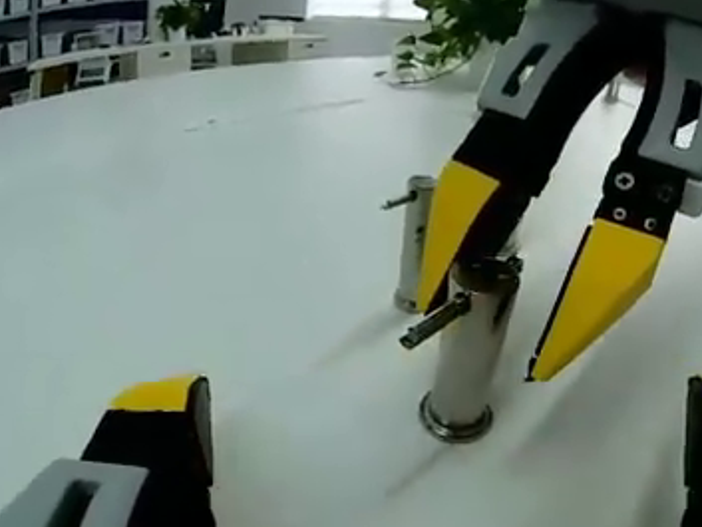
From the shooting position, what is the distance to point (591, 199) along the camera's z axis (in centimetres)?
32.0

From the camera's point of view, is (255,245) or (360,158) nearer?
(255,245)

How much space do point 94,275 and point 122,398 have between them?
15.1 cm

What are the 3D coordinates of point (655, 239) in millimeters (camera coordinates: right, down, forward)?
(75, -4, 85)

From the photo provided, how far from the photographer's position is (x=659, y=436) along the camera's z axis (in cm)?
12.1

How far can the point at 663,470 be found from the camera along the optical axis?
4.26 inches

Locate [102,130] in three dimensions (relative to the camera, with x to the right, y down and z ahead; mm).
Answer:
(-342, -157, 473)

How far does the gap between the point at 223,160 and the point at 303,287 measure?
215mm

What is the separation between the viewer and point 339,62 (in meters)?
1.129

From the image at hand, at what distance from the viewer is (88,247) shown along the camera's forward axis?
23.5cm

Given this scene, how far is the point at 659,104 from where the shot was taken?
0.091 meters

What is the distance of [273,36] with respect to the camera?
3.050 metres

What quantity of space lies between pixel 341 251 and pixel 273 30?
3923mm

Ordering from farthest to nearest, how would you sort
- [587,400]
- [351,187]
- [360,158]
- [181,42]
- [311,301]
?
[181,42] > [360,158] > [351,187] > [311,301] > [587,400]

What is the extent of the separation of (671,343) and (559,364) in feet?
0.408

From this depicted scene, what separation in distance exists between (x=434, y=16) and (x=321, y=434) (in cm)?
87.8

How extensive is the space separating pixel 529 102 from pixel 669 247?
8.70 inches

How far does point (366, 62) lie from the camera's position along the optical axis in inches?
44.93

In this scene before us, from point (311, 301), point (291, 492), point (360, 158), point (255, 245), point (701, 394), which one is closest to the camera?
point (701, 394)

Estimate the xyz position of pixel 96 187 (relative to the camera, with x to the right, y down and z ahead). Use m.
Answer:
(-0.224, -0.054, 0.313)

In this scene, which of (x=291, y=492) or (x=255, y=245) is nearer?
(x=291, y=492)

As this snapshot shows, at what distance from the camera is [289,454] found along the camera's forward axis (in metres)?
0.133

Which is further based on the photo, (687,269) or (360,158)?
(360,158)
